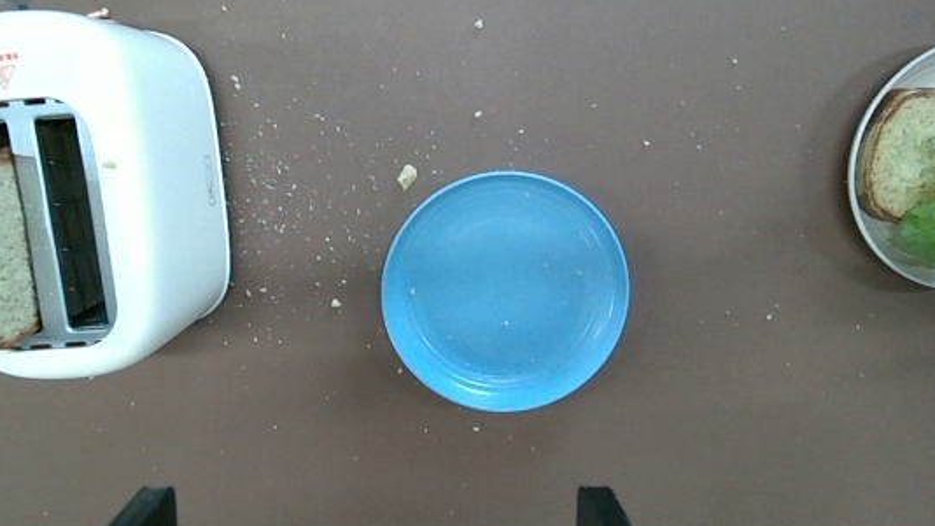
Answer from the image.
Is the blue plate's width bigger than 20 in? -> no
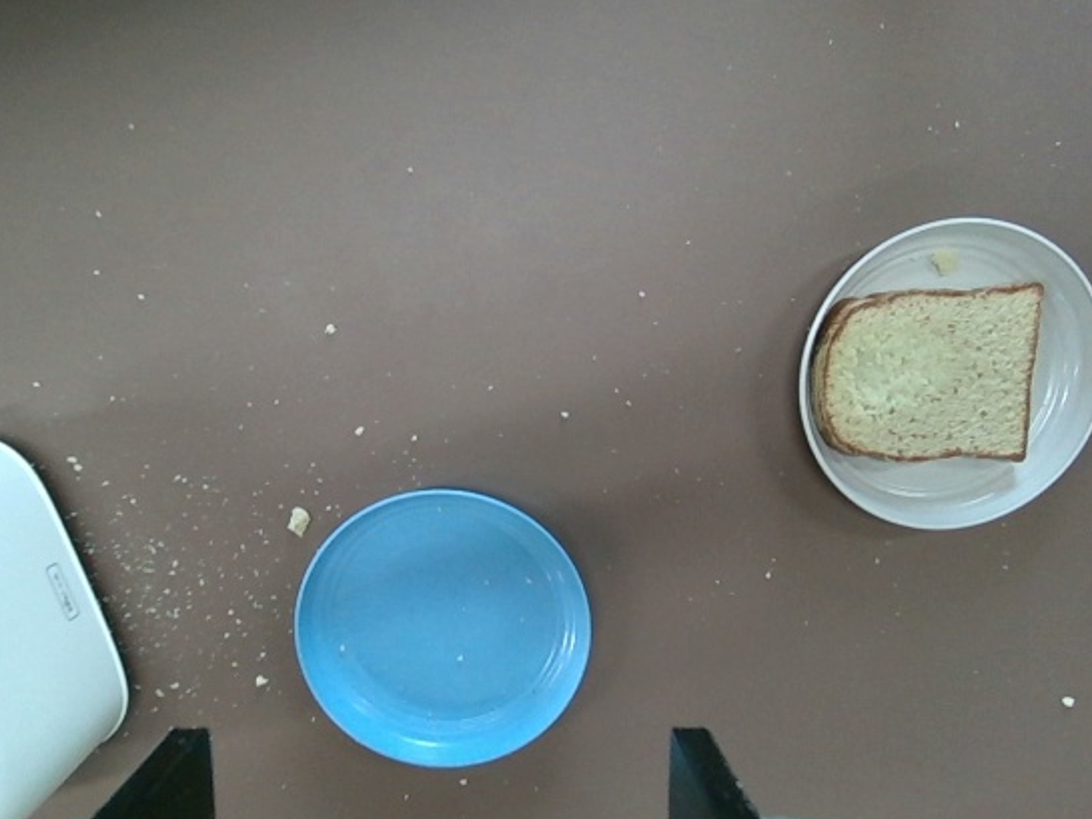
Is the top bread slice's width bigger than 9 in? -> no
